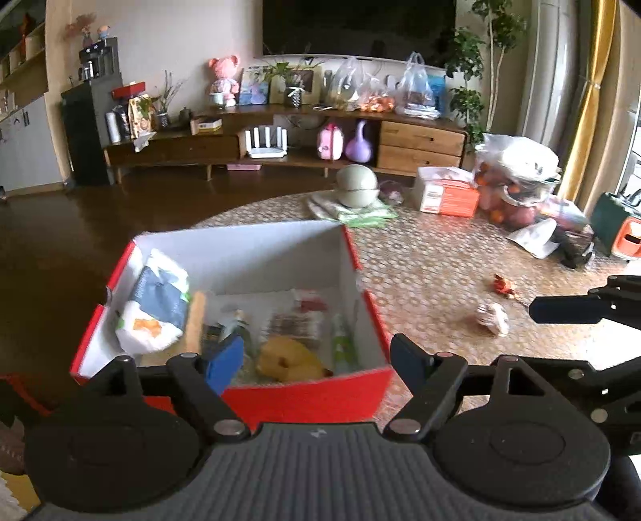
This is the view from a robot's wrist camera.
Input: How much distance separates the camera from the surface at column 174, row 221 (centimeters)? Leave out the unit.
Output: 156.1
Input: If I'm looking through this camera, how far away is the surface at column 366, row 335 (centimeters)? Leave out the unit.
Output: 28.2
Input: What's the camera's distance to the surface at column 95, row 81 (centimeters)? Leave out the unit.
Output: 143.3
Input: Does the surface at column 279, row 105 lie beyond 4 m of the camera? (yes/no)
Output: No.
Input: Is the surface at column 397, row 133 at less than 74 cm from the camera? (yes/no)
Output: No.
